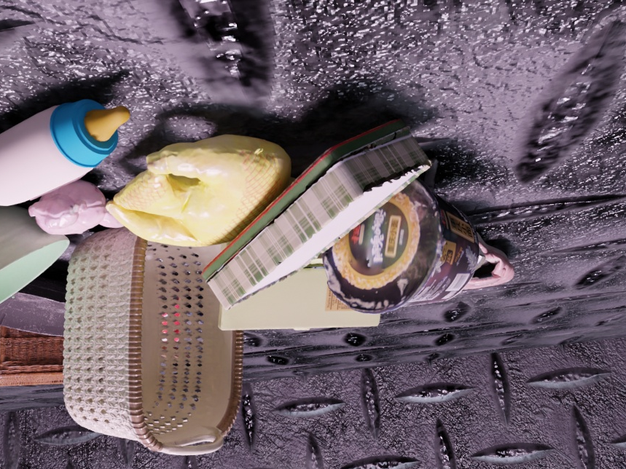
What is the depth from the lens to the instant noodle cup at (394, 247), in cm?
65.2
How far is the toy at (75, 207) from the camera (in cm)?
59.4
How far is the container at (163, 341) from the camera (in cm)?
70.7
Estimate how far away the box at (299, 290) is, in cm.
70.6
